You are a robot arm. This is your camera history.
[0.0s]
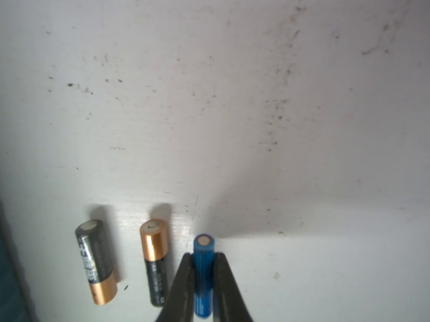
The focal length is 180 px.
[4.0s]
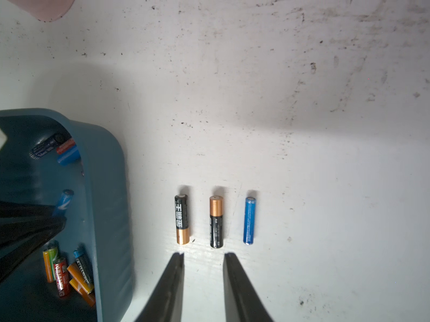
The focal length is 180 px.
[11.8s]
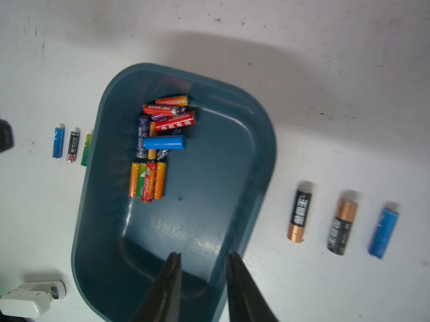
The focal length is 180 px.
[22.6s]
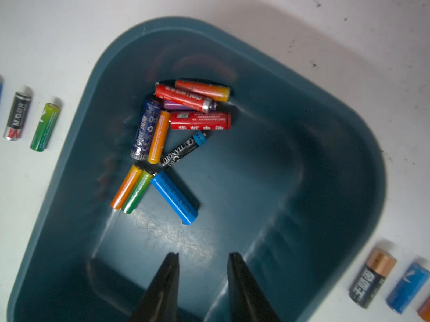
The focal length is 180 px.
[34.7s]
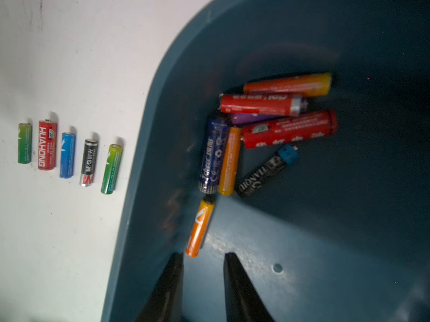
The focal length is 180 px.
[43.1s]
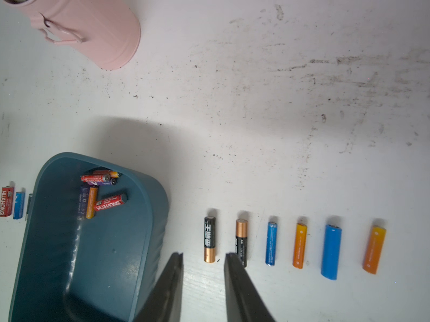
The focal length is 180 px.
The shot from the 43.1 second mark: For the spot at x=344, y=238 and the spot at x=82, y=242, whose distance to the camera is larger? the spot at x=82, y=242
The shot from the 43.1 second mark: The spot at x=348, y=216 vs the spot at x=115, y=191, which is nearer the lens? the spot at x=348, y=216
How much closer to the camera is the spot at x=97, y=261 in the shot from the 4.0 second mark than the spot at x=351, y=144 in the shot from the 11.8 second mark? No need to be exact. 3 cm
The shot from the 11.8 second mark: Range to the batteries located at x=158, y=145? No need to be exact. roughly 20 cm
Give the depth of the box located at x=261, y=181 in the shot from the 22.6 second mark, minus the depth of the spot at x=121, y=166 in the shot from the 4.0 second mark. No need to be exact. -3 cm
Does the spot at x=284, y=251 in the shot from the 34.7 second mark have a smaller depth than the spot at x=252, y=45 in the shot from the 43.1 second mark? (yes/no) yes
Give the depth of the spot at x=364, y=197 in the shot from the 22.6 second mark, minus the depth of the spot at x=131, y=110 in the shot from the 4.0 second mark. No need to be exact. -9 cm
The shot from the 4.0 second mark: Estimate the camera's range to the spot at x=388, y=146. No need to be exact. roughly 17 cm
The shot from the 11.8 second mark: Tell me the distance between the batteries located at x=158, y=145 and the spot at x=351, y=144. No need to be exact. roughly 19 cm
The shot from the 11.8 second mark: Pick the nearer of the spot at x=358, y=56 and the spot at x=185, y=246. the spot at x=358, y=56
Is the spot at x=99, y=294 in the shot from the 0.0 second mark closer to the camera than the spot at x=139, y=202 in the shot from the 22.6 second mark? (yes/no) yes
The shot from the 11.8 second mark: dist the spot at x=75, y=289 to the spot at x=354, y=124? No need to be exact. roughly 42 cm
